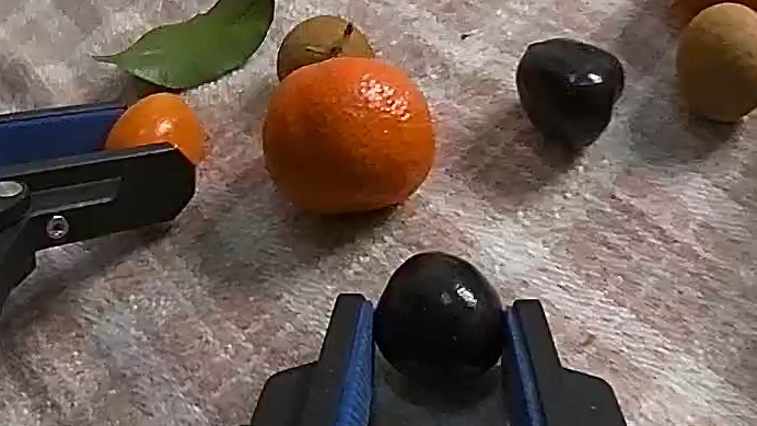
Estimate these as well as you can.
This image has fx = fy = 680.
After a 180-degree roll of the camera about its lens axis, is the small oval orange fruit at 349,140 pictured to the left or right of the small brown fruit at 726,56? right
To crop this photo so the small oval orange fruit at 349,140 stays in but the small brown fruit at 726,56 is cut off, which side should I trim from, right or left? right
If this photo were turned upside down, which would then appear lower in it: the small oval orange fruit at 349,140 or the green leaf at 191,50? the green leaf
